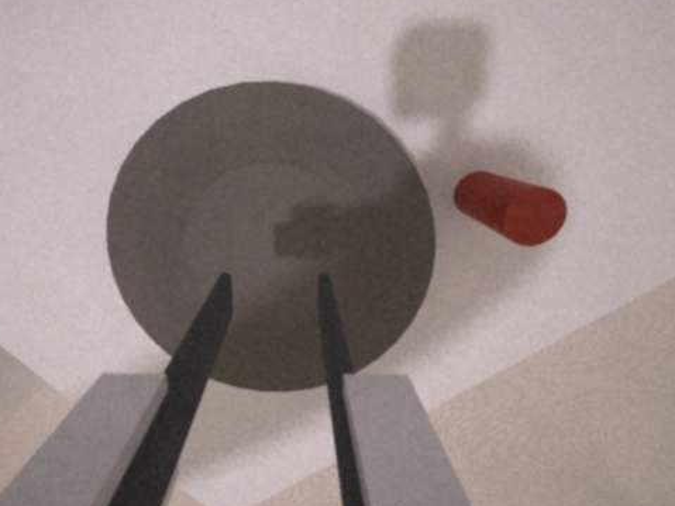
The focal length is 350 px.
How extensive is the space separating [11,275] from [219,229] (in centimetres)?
16.9

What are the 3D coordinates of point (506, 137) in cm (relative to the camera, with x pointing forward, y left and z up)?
(23.1, -10.2, 7.2)

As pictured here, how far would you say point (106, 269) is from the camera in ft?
0.780

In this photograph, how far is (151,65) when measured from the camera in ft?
0.642

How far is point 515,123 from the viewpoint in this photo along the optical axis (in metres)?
0.229

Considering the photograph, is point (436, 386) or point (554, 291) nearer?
point (554, 291)

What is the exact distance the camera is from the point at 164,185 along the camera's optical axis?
8.23 inches

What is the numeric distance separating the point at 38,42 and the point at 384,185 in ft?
0.743

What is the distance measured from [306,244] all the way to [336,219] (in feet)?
0.089

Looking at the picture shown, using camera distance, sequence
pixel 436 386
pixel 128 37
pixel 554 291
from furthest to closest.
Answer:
pixel 436 386 > pixel 554 291 > pixel 128 37

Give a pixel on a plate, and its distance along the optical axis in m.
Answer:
[271, 227], 0.234 m

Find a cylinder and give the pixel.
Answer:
(512, 207)

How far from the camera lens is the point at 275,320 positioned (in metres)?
0.260

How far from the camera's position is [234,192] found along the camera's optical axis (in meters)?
0.223

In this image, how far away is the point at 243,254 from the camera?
0.239 metres

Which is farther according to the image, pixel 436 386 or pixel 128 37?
pixel 436 386

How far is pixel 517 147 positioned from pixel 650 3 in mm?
93

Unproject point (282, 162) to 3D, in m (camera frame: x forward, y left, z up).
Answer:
(0.219, 0.037, 0.058)

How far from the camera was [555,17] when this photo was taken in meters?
0.211
